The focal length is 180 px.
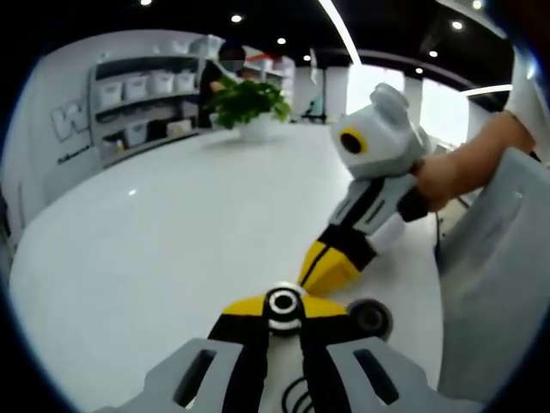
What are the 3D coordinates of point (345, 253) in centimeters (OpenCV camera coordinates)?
(4.8, 3.0, 12.5)

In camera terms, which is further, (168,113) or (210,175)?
(168,113)

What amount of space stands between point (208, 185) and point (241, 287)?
0.831 feet

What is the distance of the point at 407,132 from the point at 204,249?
0.765 feet

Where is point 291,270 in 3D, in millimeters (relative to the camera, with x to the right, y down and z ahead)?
(11, 57, 171)

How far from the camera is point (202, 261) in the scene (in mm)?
177

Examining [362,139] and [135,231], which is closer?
[362,139]

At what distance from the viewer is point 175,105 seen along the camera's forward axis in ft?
6.463

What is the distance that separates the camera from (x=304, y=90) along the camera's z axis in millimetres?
4218

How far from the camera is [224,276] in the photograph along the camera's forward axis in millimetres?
162

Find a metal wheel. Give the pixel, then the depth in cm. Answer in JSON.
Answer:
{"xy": [284, 305], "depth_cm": 12.1}

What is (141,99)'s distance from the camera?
1.218 m

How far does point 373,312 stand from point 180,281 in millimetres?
172

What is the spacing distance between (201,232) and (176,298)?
9.9 centimetres

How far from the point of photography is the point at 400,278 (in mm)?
152

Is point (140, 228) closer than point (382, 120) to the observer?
No

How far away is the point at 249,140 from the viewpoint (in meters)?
0.725

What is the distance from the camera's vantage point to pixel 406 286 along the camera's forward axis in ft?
0.464
